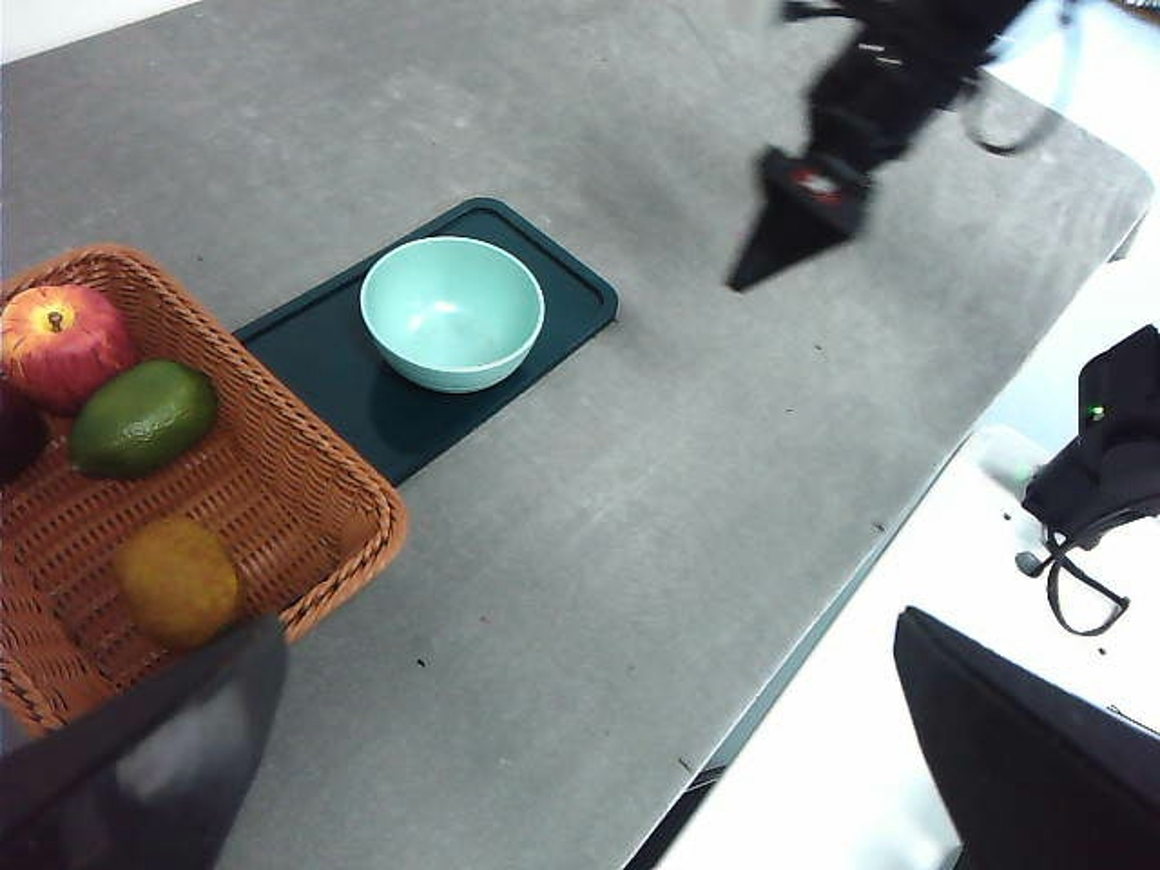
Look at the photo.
Q1. Find the distance between the wicker basket at column 309, row 490 and the camera. In metres, please.
A1. 0.482 m

Q2. Is the green fruit at column 142, row 417's width under 0.1 m?
A2. yes

Q3. Please tell me the depth of the red apple at column 64, row 345 as seen from the camera. In metres, please.
A3. 0.459 m

Q4. Farther one, the mint-teal bowl at column 452, row 312 or the green fruit at column 142, row 417?
A4. the mint-teal bowl

